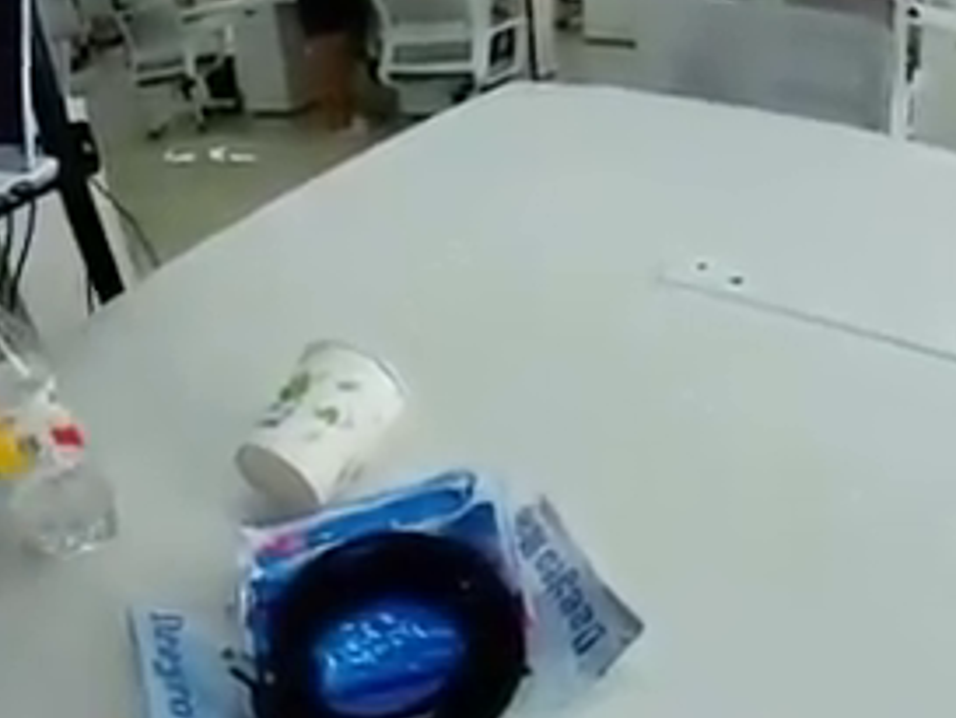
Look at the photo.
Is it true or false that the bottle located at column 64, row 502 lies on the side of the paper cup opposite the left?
false
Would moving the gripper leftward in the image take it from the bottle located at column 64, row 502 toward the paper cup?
no
